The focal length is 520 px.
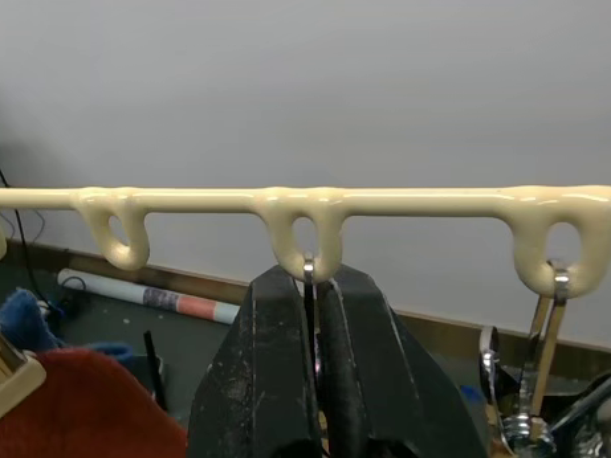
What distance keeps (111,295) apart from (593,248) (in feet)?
4.09

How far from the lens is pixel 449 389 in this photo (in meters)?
0.07

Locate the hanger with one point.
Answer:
(406, 196)

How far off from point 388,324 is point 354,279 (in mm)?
11

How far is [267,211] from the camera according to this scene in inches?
3.40

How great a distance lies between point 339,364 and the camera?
0.07 metres

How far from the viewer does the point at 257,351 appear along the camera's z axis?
2.67 inches

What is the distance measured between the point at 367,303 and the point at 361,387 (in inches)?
0.66

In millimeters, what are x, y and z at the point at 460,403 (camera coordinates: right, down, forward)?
(20, 22, 68)

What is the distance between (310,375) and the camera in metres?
0.07

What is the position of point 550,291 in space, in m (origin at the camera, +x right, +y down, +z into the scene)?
(0.040, 0.010, 0.088)

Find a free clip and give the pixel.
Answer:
(538, 359)

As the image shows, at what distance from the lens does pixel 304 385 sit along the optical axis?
64 mm

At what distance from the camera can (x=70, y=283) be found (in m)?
1.22

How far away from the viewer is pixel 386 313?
80mm
